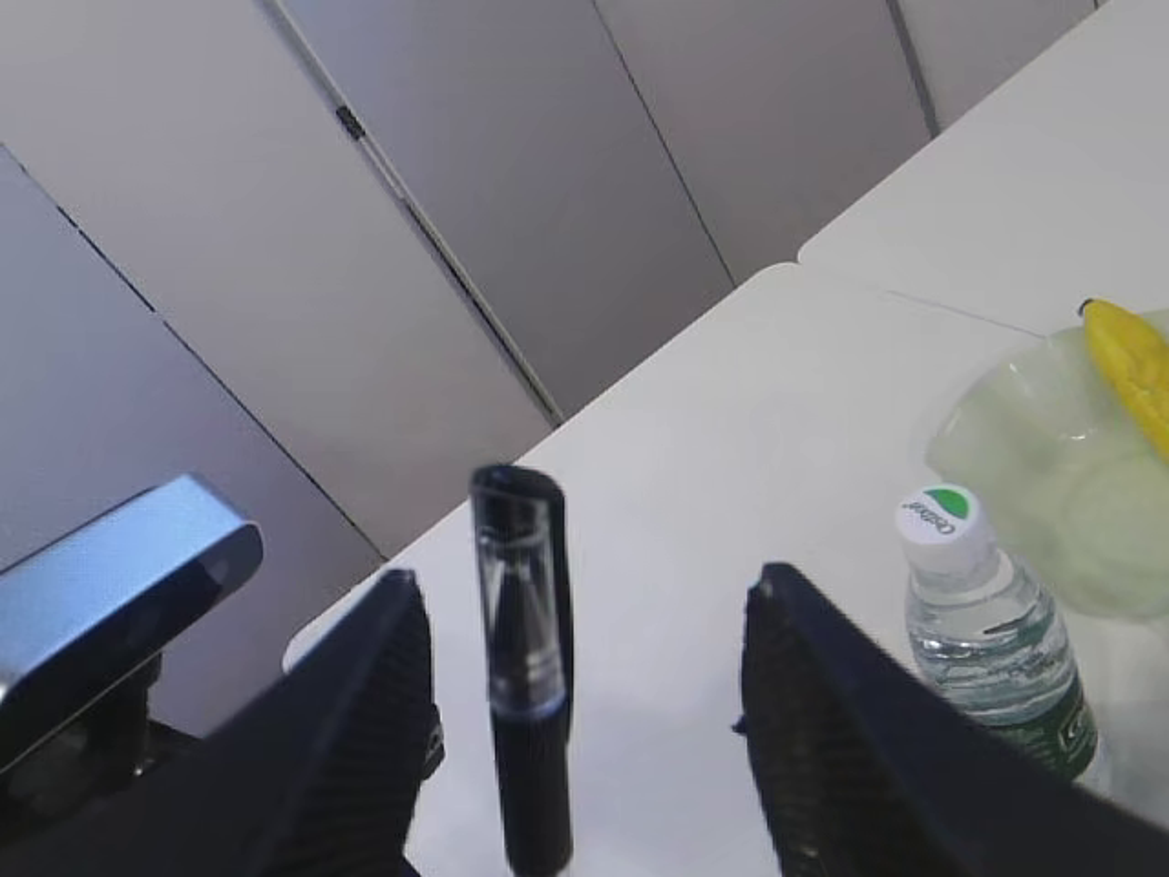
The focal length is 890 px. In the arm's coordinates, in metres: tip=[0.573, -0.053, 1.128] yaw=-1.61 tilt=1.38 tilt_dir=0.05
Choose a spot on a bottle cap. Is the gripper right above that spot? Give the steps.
Bottle cap: pixel (947, 538)
Going straight down, the gripper lands: below the image
Error right in the image ≈ 0.061 m
Error up in the image ≈ 0.152 m
Image right, in the arm's axes = (cos(yaw), sin(yaw)) = (cos(-1.61), sin(-1.61)) = (-0.039, -0.999)
Image up, in the arm's axes = (-sin(yaw), cos(yaw)) = (0.999, -0.039)
Move = error right × image right + error up × image up = 0.061 × (-0.039, -0.999) + 0.152 × (0.999, -0.039) = (0.149, -0.067) m
Target = tip + move = (0.573, -0.053) + (0.149, -0.067) = (0.722, -0.120) m
Distance to move = √(0.149² + (-0.067)²) = 0.163 m
Lined up (within 0.02 m)? 0.163 ≥ 0.02, so no
